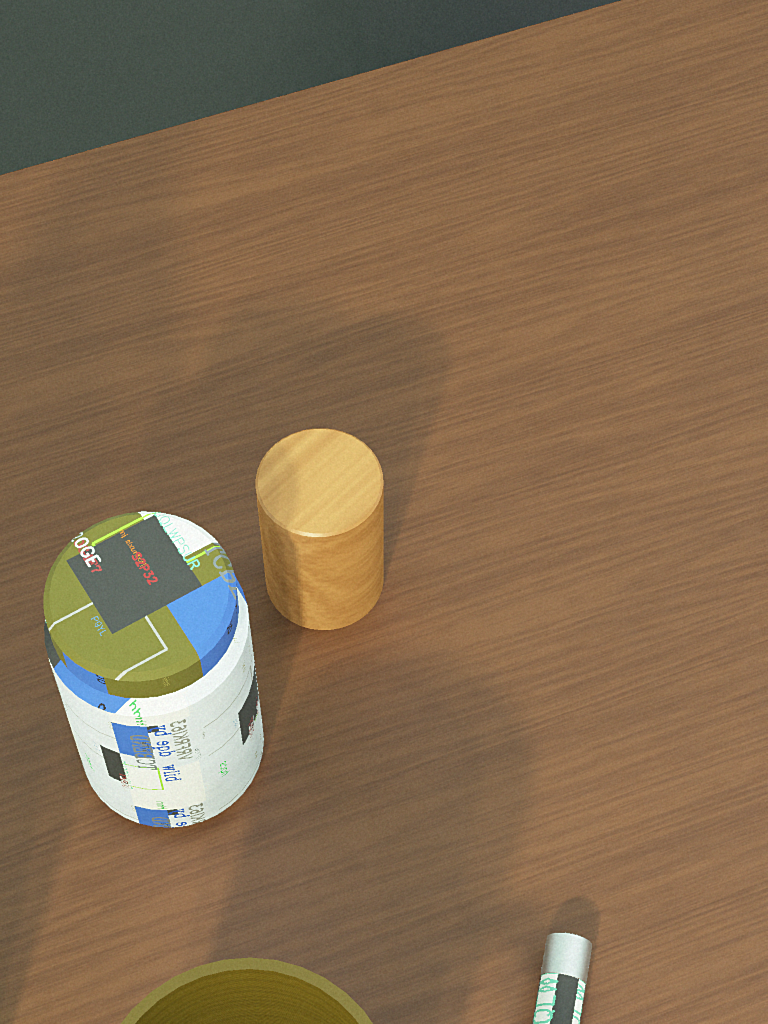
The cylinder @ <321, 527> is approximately 4.0 centimetres in width.
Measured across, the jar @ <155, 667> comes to 5.9 centimetres.
